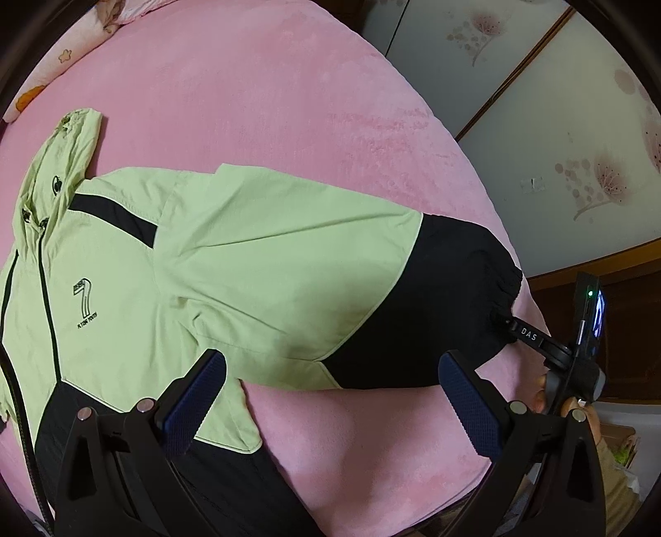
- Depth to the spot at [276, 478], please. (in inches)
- 7.7 inches.
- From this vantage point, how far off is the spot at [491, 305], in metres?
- 0.262 metres.
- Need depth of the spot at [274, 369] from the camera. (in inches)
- 8.4 inches.
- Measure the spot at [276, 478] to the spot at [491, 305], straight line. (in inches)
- 12.1 inches.
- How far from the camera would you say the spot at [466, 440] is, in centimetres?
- 23.4 centimetres.
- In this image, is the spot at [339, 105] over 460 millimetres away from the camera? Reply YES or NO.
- NO.
